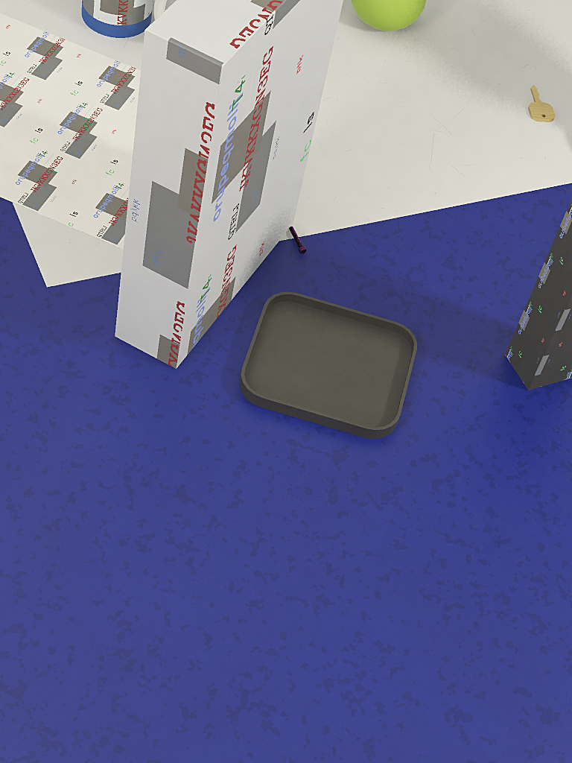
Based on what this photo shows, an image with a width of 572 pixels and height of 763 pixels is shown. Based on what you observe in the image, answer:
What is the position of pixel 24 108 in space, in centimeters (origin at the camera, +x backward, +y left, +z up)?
(-129.7, 23.3, 24.3)

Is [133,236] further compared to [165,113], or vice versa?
[133,236]

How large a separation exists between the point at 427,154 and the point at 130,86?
27.9 centimetres

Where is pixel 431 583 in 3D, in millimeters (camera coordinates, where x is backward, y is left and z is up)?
(-1056, -105, -146)

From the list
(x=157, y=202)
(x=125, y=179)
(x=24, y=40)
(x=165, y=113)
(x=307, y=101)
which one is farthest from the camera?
(x=24, y=40)

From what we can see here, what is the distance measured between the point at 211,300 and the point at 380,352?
0.480 ft

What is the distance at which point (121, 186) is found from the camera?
125.6cm

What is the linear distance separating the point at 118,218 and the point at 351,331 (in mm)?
221

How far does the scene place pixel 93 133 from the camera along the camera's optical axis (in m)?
1.291

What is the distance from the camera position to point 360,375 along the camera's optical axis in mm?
1163

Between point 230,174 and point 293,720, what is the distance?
0.378m

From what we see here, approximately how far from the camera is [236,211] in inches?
42.72

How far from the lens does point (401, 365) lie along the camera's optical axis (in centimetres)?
117.6

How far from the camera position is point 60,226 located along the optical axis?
121.6cm

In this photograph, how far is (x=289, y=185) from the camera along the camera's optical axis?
46.77 inches

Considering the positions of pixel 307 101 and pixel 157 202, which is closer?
pixel 157 202

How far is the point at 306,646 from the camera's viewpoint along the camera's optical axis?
1009mm

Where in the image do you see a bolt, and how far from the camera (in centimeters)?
[297, 240], 124.2 centimeters

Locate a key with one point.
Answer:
(540, 109)
